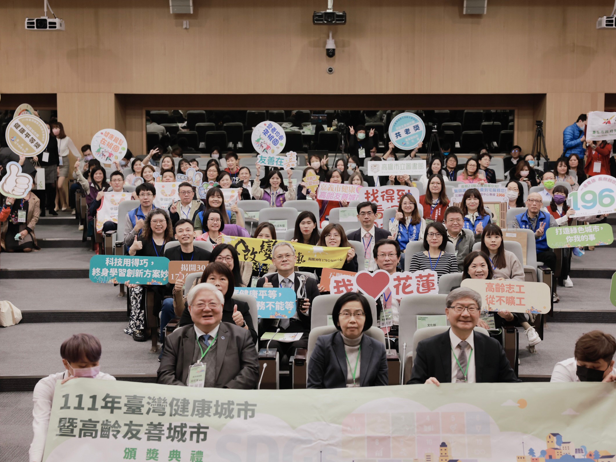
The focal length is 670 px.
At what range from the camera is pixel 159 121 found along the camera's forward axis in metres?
12.2

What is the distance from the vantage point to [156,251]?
5.68 metres

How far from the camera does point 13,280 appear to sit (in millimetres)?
7509

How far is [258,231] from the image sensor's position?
5739 millimetres

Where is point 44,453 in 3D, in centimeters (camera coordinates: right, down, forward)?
(-114, 97, 292)

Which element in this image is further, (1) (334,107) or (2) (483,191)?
(1) (334,107)

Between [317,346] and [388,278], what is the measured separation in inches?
45.4

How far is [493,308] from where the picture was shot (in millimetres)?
4245

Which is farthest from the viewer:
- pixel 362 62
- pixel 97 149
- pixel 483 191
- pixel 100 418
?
pixel 362 62

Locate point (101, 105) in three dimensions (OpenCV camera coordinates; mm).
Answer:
(-3563, -2163, 11626)

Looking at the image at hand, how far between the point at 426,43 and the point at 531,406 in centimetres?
944

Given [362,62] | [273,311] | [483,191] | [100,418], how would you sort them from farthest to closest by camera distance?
[362,62] → [483,191] → [273,311] → [100,418]

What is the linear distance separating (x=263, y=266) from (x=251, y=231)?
6.21 ft

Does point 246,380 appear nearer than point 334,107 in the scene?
Yes

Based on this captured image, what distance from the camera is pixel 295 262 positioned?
492 cm

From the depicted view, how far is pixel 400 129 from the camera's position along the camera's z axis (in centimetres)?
904

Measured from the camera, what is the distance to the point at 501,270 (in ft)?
17.1

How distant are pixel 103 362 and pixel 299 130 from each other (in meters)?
7.76

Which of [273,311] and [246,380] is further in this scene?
[273,311]

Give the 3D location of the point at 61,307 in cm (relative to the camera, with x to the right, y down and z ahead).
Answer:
(-234, 73, 641)

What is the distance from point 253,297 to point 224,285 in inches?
12.7

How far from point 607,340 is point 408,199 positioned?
11.5ft

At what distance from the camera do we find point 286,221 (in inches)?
272
